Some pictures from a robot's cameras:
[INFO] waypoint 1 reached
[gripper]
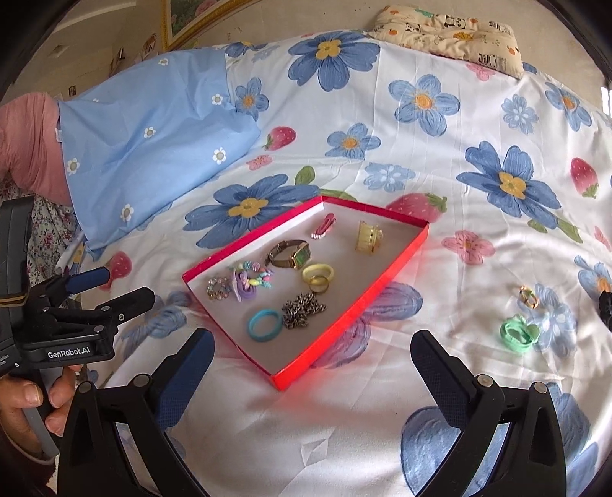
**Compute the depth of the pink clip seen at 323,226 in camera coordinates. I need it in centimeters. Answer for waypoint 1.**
approximately 37.0 centimeters

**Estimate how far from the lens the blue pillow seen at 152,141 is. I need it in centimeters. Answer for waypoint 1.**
approximately 56.4 centimeters

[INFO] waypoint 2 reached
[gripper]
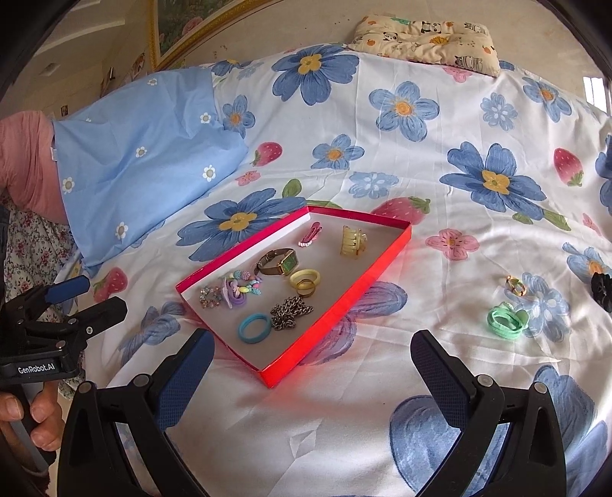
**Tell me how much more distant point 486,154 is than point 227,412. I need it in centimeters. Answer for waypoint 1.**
approximately 26.8 centimeters

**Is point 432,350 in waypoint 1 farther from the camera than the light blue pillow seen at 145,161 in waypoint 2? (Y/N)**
N

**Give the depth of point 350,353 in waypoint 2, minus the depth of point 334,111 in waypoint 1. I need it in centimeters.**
-36.2 centimeters

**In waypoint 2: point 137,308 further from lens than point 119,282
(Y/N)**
N

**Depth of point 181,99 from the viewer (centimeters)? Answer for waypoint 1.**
approximately 61.1 centimeters

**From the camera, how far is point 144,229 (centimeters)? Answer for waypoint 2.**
approximately 51.3 centimeters

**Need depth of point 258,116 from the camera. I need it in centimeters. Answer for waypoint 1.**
approximately 68.5 centimeters

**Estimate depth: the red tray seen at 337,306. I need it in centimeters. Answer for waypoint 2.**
approximately 21.4 centimeters

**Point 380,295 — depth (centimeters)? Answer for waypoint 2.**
approximately 24.7 centimeters

